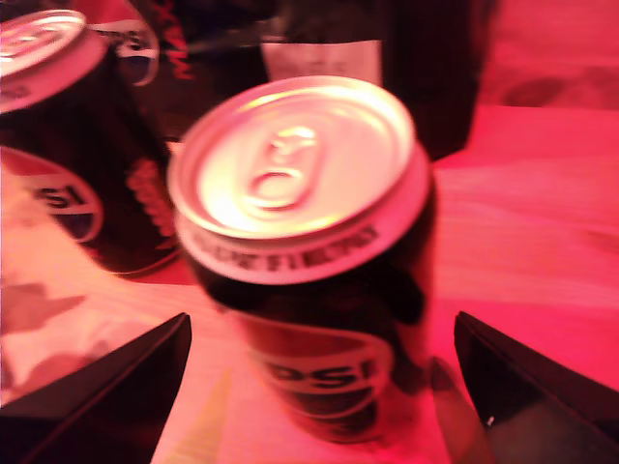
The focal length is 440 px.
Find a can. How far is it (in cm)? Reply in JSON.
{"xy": [80, 142], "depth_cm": 17.5}
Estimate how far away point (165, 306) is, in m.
0.220
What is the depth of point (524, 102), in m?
0.274
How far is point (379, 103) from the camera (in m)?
0.099
